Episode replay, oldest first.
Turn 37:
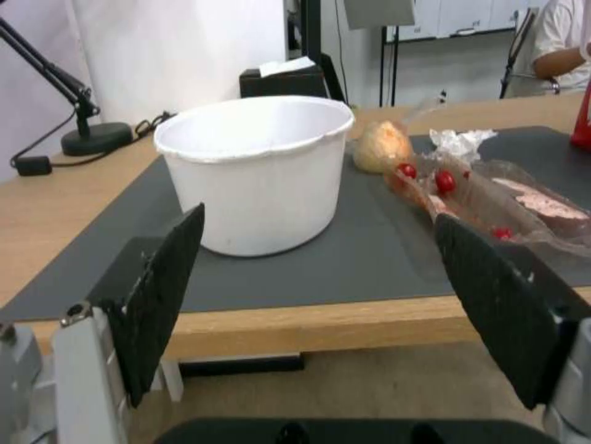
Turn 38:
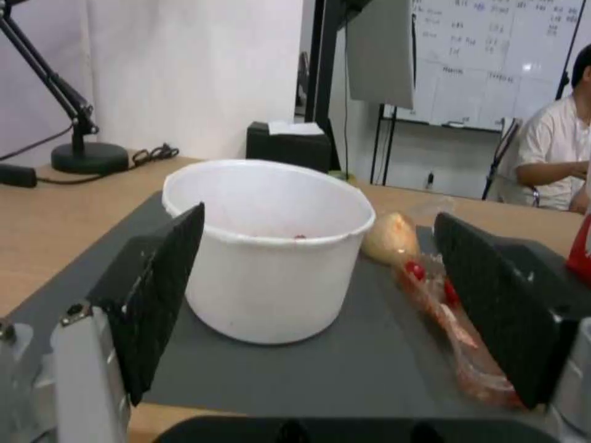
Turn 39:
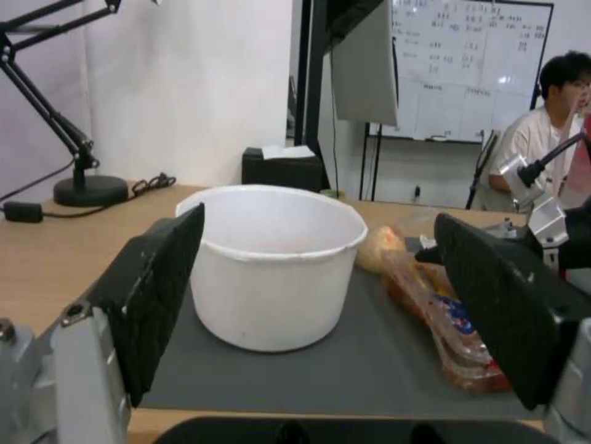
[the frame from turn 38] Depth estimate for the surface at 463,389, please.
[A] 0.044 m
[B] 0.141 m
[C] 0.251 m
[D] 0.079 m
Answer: [C]
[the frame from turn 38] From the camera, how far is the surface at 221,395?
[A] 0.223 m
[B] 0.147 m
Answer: [A]
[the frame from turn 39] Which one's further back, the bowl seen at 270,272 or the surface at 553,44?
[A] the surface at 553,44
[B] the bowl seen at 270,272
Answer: [A]
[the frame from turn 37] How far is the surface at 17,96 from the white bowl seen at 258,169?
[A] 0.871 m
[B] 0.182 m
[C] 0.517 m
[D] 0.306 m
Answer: [A]
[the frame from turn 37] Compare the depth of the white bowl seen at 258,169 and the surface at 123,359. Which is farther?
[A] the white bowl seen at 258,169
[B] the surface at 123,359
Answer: [A]
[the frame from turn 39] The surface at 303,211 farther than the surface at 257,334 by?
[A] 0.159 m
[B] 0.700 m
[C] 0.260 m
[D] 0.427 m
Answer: [A]
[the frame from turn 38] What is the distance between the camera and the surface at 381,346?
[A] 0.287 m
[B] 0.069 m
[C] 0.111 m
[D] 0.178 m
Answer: [A]
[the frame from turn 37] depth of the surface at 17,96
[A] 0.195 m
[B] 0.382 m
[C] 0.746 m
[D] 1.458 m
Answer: [C]
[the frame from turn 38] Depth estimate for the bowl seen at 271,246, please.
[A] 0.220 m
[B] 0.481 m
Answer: [A]
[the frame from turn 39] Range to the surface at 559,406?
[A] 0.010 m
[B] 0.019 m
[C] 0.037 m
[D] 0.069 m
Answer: [D]
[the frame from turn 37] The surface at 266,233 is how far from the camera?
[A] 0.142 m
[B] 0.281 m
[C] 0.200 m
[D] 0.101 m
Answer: [B]
